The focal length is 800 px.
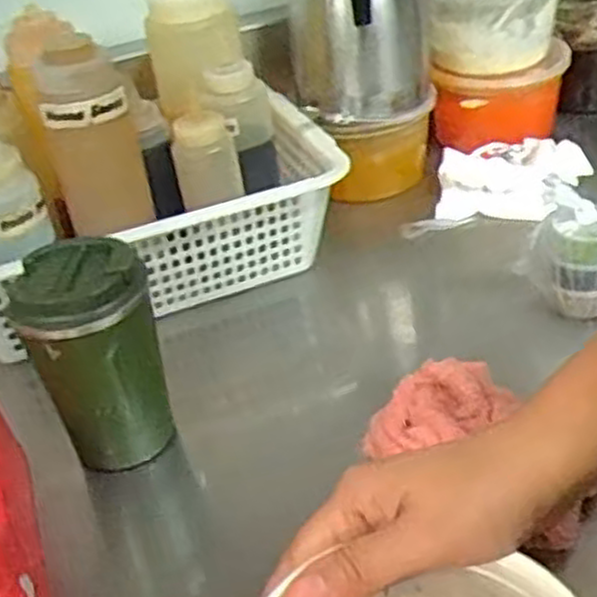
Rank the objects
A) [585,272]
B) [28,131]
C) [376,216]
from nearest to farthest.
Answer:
1. [585,272]
2. [28,131]
3. [376,216]

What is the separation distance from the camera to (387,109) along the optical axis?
2.463 feet

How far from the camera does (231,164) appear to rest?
67.8cm

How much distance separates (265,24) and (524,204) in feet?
1.053

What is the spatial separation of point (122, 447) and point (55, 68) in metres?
0.263

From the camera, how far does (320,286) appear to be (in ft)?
2.333

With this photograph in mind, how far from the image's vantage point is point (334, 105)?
0.743 metres

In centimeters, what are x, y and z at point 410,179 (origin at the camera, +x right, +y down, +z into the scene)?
(11.4, -12.1, 81.3)

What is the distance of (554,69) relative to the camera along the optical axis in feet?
2.680

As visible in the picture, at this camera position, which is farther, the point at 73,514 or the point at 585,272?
the point at 73,514

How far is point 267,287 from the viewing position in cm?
70.0

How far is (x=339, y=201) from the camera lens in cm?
79.0

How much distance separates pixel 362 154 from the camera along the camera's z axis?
0.767 m

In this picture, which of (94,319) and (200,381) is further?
(200,381)

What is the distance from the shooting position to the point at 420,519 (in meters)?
0.310

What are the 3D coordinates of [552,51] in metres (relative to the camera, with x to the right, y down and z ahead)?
(0.259, -0.252, 0.817)

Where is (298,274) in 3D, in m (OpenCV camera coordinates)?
(0.000, -0.021, 0.708)

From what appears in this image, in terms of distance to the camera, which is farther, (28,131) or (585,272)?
(28,131)

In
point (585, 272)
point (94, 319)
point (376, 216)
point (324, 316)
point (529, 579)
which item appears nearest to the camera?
point (529, 579)

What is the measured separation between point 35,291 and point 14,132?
230mm

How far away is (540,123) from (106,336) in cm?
59.8

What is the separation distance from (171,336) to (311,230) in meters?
0.150

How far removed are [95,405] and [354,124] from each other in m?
0.380
